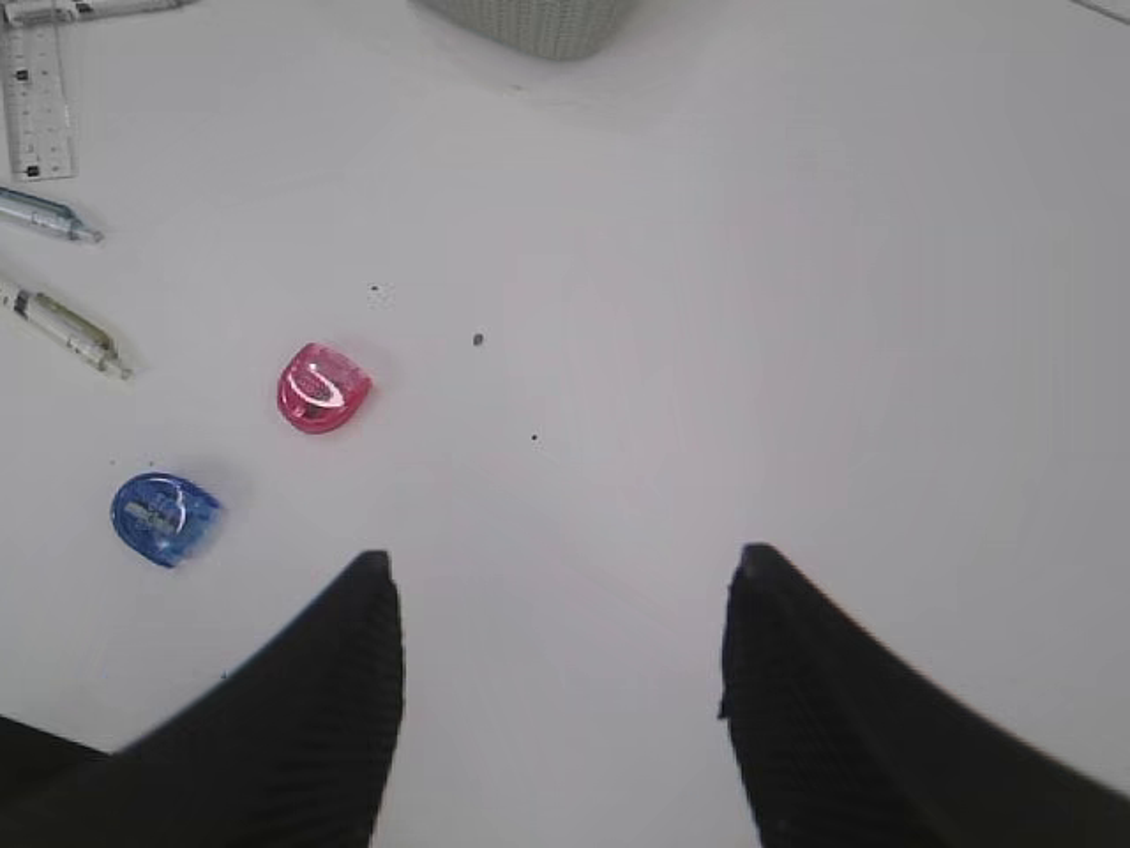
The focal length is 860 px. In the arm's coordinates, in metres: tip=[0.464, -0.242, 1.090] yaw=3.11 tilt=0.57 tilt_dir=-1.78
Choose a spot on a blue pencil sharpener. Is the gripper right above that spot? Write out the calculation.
Blue pencil sharpener: pixel (166, 516)
Where the gripper would land: (475, 525)
Error right in the image ≈ -0.138 m
Error up in the image ≈ 0.006 m
Image right, in the arm's axes = (cos(yaw), sin(yaw)) = (cos(3.11), sin(3.11)) = (-1.000, 0.032)
Image up, in the arm's axes = (-sin(yaw), cos(yaw)) = (-0.032, -1.000)
Move = error right × image right + error up × image up = -0.138 × (-1.000, 0.032) + 0.006 × (-0.032, -1.000) = (0.138, -0.010) m
Target = tip + move = (0.464, -0.242) + (0.138, -0.010) = (0.602, -0.252) m
Length of the move = √(0.138² + (-0.010)²) = 0.138 m
Lined up (within 0.02 m)? 0.138 ≥ 0.02, so no
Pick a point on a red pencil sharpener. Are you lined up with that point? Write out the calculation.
Red pencil sharpener: pixel (323, 387)
Where the gripper would land: (475, 525)
Error right in the image ≈ -0.072 m
Error up in the image ≈ 0.065 m
Image right, in the arm's axes = (cos(yaw), sin(yaw)) = (cos(3.11), sin(3.11)) = (-1.000, 0.032)
Image up, in the arm's axes = (-sin(yaw), cos(yaw)) = (-0.032, -1.000)
Move = error right × image right + error up × image up = -0.072 × (-1.000, 0.032) + 0.065 × (-0.032, -1.000) = (0.070, -0.067) m
Target = tip + move = (0.464, -0.242) + (0.070, -0.067) = (0.534, -0.309) m
Length of the move = √(0.070² + (-0.067)²) = 0.097 m
Lined up (within 0.02 m)? 0.097 ≥ 0.02, so no
